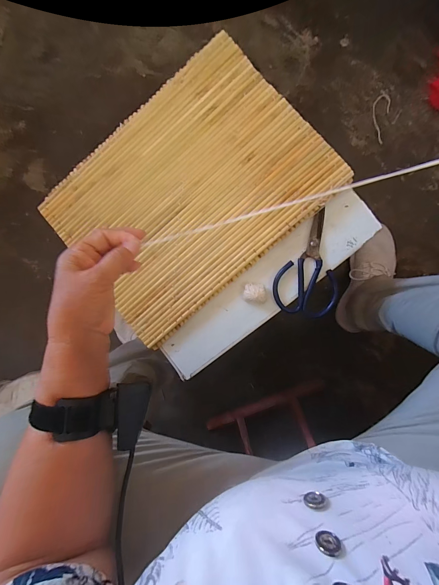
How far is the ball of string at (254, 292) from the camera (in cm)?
47.5
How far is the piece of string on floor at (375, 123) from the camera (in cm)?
68.4
